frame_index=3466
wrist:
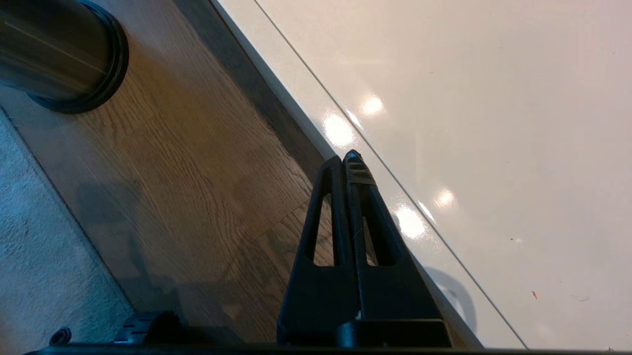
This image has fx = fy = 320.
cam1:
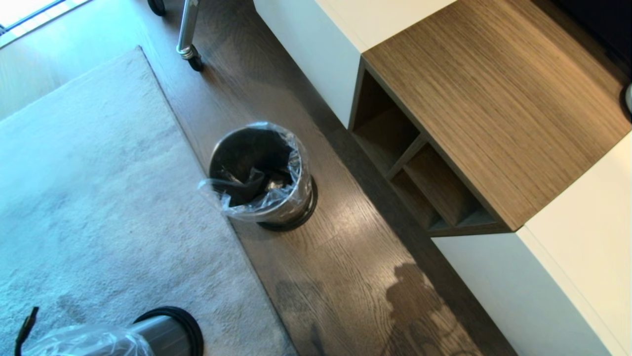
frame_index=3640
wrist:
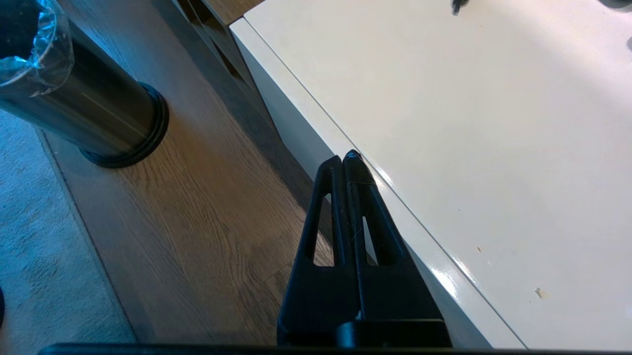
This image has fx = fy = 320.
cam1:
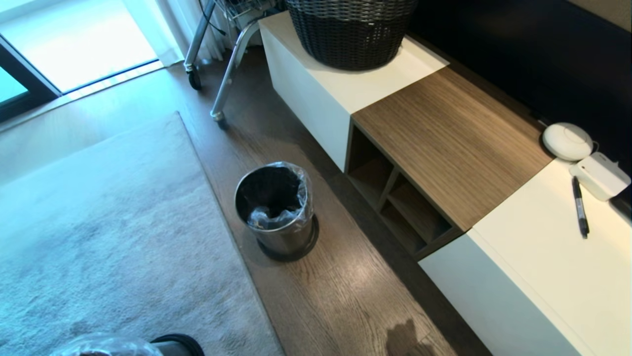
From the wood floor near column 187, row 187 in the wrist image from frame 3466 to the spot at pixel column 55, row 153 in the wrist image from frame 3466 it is twenty-eight centimetres.
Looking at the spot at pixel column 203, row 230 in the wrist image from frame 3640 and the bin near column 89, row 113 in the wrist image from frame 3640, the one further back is the spot at pixel column 203, row 230 in the wrist image from frame 3640.
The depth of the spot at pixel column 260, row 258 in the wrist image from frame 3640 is sixty-five centimetres.
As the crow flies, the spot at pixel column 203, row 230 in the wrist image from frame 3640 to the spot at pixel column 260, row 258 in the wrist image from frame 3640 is fourteen centimetres.
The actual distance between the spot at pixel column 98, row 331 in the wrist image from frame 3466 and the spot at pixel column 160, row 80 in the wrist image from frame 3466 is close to fifty centimetres.
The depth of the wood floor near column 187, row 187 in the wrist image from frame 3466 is sixty-one centimetres.
